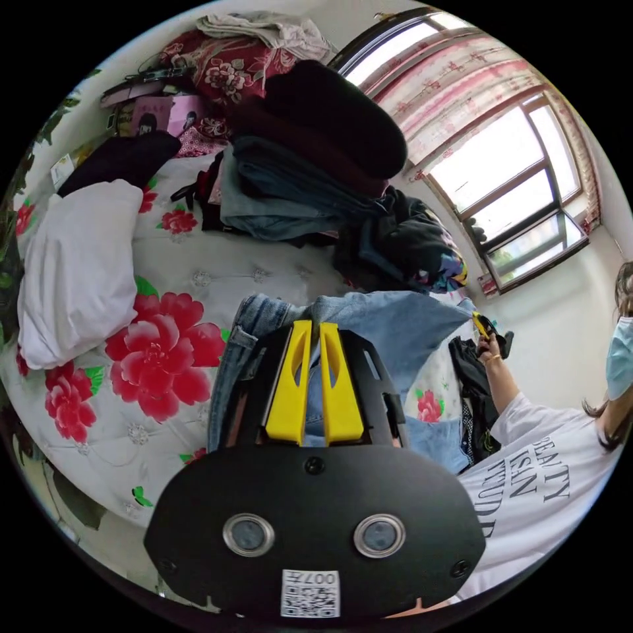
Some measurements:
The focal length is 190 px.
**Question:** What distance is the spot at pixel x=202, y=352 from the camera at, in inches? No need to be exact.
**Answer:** Approximately 11 inches.

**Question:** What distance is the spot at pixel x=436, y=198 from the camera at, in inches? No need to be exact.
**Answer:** Approximately 53 inches.

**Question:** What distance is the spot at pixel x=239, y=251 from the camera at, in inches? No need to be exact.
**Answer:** Approximately 15 inches.

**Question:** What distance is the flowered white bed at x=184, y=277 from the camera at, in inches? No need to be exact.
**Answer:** Approximately 12 inches.

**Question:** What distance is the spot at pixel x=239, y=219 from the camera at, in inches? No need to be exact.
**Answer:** Approximately 14 inches.

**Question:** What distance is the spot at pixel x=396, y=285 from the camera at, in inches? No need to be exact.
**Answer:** Approximately 23 inches.

